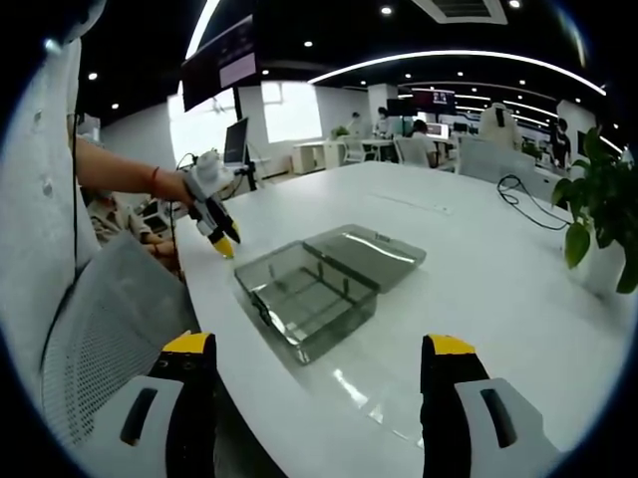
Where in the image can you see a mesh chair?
(110, 328)

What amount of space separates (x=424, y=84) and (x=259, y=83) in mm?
4538

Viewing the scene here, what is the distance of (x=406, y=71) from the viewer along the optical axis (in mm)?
3766

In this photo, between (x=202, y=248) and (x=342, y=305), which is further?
(x=202, y=248)

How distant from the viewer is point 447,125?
2063 mm

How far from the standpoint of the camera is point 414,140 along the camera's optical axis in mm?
1807

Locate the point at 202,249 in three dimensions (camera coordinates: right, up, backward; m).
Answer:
(-0.280, -0.015, -0.450)

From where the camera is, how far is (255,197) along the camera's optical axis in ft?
2.568

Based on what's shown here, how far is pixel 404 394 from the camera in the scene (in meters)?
0.146

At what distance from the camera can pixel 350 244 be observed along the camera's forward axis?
1.130 feet

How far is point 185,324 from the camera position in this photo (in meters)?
0.257

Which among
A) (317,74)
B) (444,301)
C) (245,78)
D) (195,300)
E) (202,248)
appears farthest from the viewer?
(317,74)

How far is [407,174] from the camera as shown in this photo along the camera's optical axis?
34.80 inches

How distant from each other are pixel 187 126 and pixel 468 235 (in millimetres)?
5238

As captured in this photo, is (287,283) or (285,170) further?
(285,170)

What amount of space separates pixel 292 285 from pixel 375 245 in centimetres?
14.8

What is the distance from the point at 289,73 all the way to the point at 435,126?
4.240 metres

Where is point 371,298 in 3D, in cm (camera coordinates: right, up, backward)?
(5.4, -5.8, -21.1)

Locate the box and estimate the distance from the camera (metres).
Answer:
[309,294], 0.286 metres
